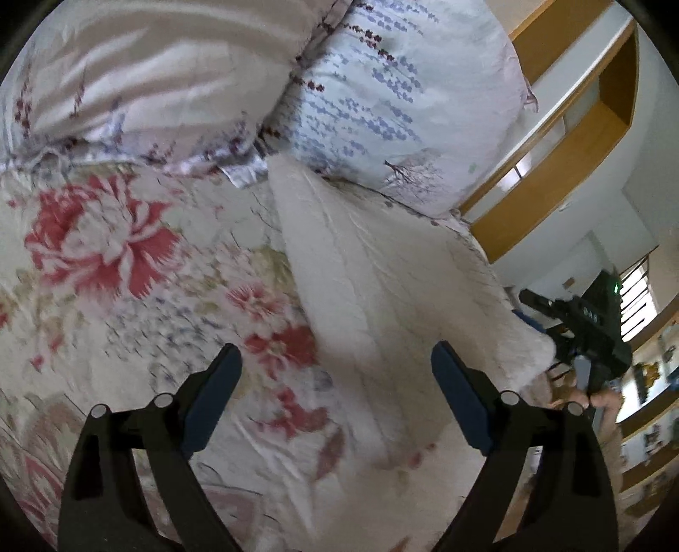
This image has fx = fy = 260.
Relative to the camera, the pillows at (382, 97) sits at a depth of 0.240 metres.
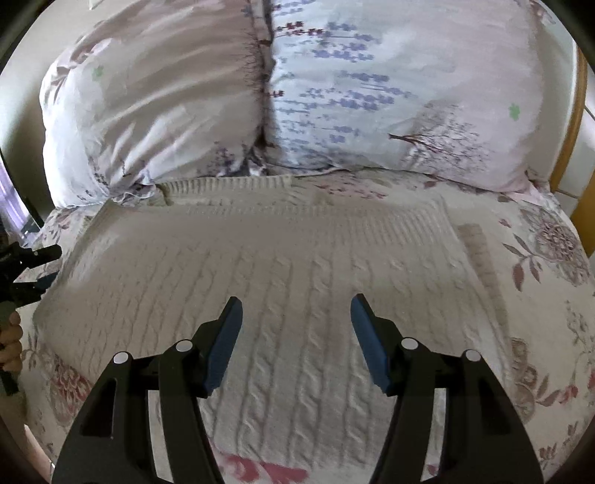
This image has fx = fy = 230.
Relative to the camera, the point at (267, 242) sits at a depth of 0.208 metres.
